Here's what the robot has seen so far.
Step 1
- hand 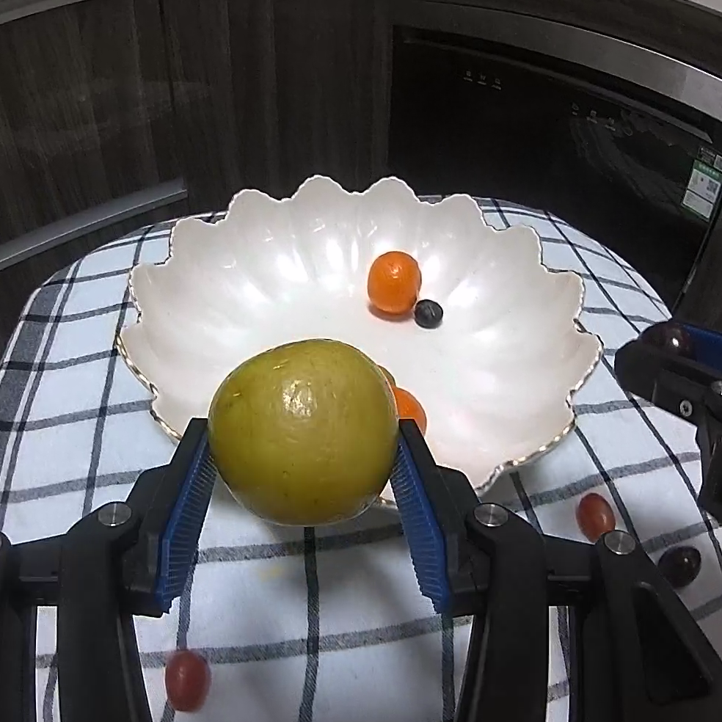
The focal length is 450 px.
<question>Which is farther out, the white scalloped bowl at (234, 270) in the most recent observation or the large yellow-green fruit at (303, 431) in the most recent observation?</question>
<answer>The white scalloped bowl</answer>
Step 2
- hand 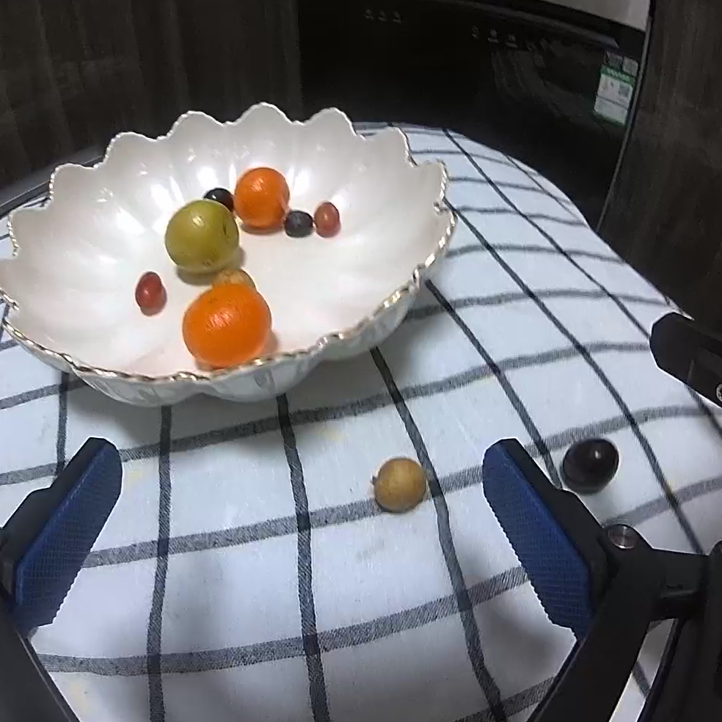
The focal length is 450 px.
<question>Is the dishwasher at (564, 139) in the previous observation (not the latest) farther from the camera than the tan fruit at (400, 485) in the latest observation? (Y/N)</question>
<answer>Y</answer>
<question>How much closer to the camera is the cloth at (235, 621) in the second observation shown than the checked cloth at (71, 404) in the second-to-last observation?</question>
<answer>12 cm</answer>
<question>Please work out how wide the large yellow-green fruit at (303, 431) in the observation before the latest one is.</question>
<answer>4 cm</answer>
